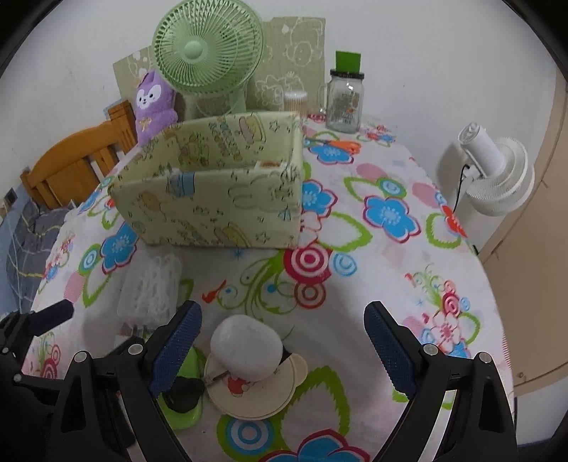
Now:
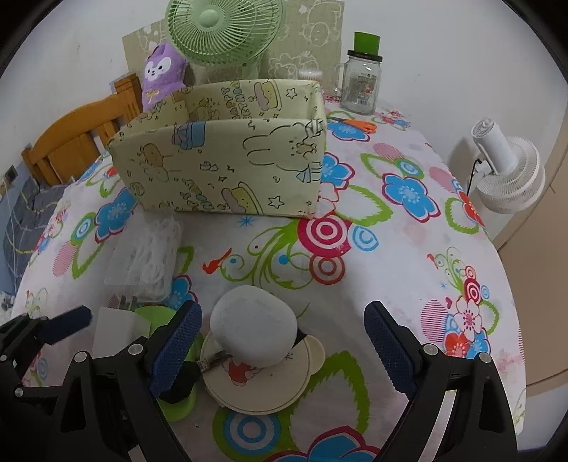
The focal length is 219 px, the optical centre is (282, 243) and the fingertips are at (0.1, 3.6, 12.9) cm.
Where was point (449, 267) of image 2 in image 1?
[427, 284]
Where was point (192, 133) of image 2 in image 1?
[183, 184]
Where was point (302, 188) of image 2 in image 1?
[284, 225]
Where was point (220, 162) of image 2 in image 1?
[210, 207]
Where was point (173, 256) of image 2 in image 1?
[176, 288]
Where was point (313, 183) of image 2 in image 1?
[293, 220]
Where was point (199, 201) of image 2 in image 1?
[195, 238]
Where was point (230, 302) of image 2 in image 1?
[226, 329]
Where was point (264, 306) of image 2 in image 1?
[254, 331]
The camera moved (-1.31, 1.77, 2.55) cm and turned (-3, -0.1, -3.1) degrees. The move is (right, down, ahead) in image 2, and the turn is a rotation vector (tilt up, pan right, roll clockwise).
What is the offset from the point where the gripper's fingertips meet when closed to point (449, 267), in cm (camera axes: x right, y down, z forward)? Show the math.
Same point in image 1: (427, 284)
Lens distortion: too large to triangulate
Depth by eye ≈ 16.9 cm
Right of the camera ≈ 16.5 cm
Down from the camera ≈ 2.4 cm
From the fingertips = (right, down, depth) - fingertips = (16.5, 2.4, 16.9) - (0.1, 3.6, 12.9) = (16.4, -1.2, 4.0) cm
Between the fingers? no
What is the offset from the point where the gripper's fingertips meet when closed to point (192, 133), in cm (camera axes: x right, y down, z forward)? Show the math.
Same point in image 1: (183, 184)
Lens distortion: too large to triangulate
Depth by eye ≈ 13.3 cm
Right of the camera ≈ -6.4 cm
Down from the camera ≈ -7.9 cm
From the fingertips = (right, down, depth) - fingertips = (-6.4, -7.9, 13.3) - (0.1, 3.6, 12.9) = (-6.5, -11.5, 0.4) cm
Between the fingers? no
